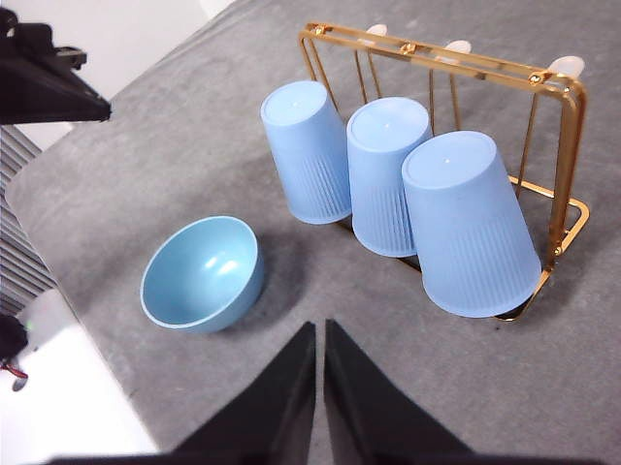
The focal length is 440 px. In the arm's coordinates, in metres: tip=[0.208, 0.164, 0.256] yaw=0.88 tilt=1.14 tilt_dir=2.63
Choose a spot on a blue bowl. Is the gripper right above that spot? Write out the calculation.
Blue bowl: at (202, 274)
Going straight down, the gripper lands: below the image
Gap right in the image ≈ -0.203 m
Gap up in the image ≈ 0.207 m
Image right, in the arm's axes = (cos(yaw), sin(yaw)) = (cos(0.88), sin(0.88)) = (0.637, 0.771)
Image up, in the arm's axes = (-sin(yaw), cos(yaw)) = (-0.771, 0.637)
Move = gap right · image right + gap up · image up = -0.203 · (0.637, 0.771) + 0.207 · (-0.771, 0.637) = (-0.289, -0.025) m
Target = tip + move = (0.208, 0.164) + (-0.289, -0.025) = (-0.081, 0.139) m
Distance to move = √((-0.289)² + (-0.025)²) = 0.290 m
Lined up (within 0.02 m)? 0.290 ≥ 0.02, so no
